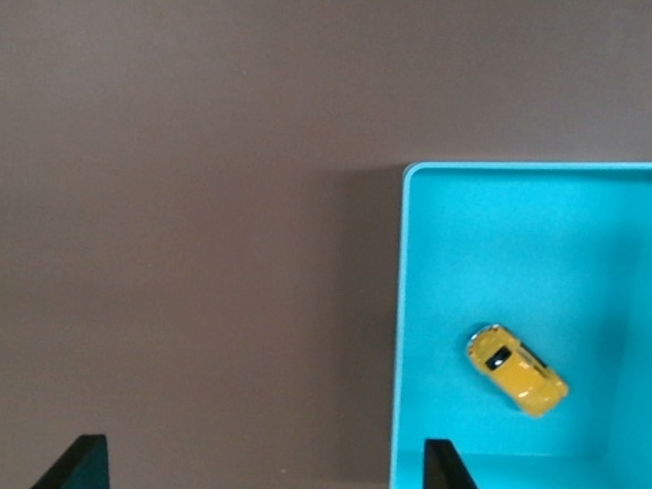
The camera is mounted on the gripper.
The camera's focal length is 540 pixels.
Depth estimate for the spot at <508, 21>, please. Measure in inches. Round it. 18 in
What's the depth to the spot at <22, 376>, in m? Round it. 0.55 m
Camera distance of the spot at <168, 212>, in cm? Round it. 51 cm
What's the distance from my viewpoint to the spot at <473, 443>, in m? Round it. 0.55 m
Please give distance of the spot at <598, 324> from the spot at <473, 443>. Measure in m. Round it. 0.17 m
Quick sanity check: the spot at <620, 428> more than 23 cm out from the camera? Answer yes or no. Yes
